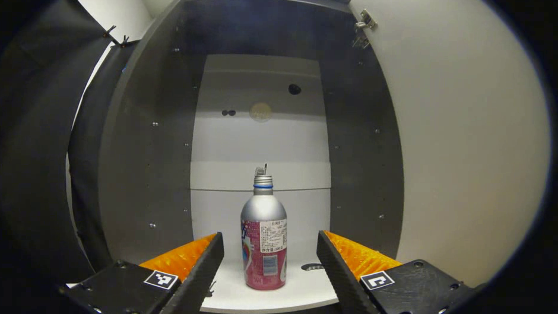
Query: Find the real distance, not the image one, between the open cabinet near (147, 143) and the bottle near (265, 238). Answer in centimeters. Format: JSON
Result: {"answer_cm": 20.8}
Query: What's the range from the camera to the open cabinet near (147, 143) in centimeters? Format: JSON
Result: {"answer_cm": 21.3}
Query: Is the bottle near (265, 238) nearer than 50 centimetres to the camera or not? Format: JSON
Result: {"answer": true}
